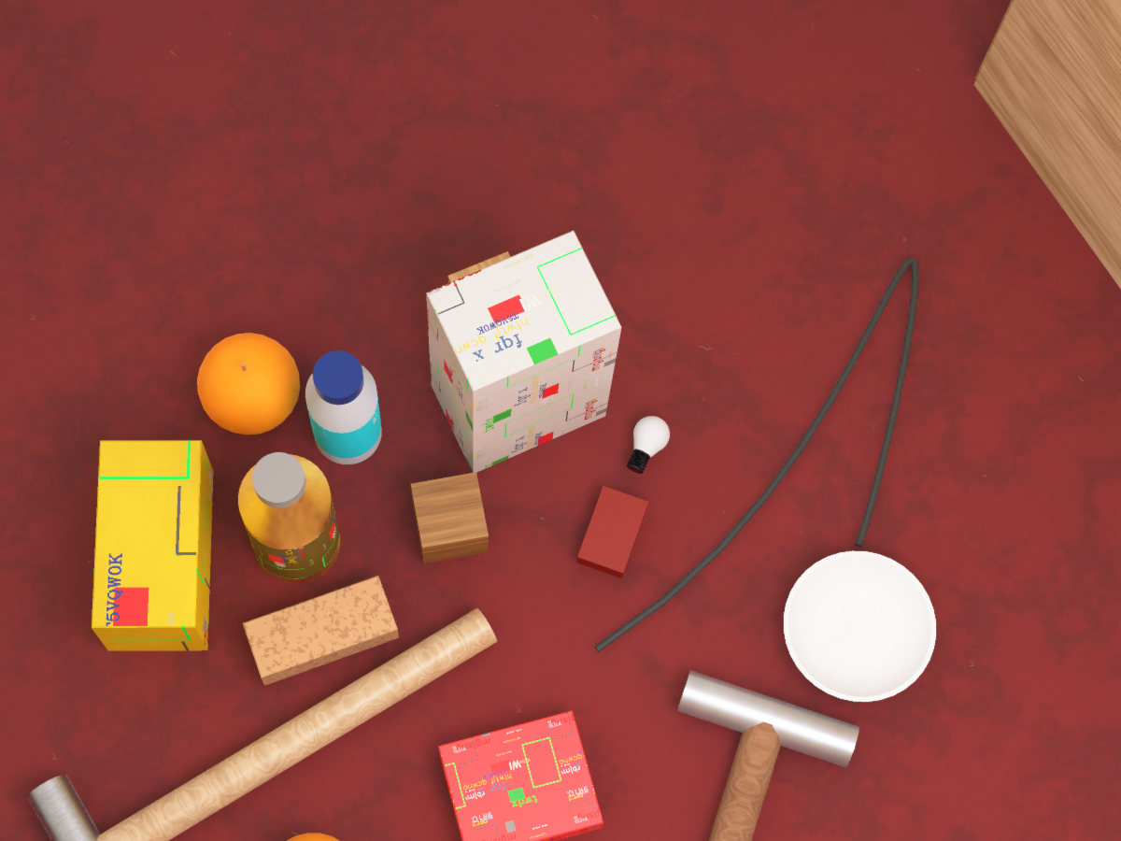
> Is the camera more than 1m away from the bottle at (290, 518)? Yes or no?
yes
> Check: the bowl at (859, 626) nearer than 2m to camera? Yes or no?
yes
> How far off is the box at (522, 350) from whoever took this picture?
1.38m
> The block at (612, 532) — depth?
1.52m
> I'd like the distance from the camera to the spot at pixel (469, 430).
1.47m
